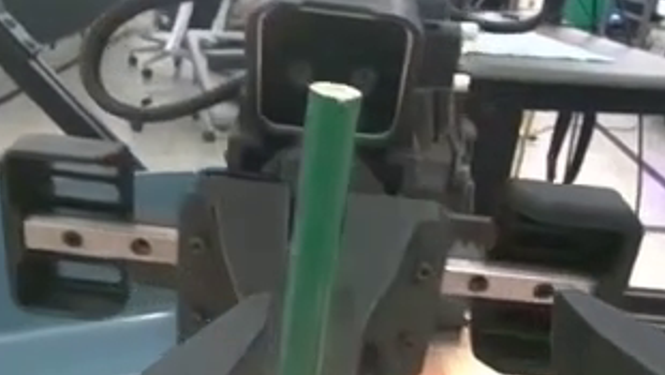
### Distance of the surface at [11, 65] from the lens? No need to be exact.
The depth at the surface at [11, 65] is 515 mm.

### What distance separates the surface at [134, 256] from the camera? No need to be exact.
The depth at the surface at [134, 256] is 210 mm.

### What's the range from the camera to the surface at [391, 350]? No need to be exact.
The depth of the surface at [391, 350] is 197 mm.

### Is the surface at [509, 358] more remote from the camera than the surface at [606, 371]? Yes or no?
yes

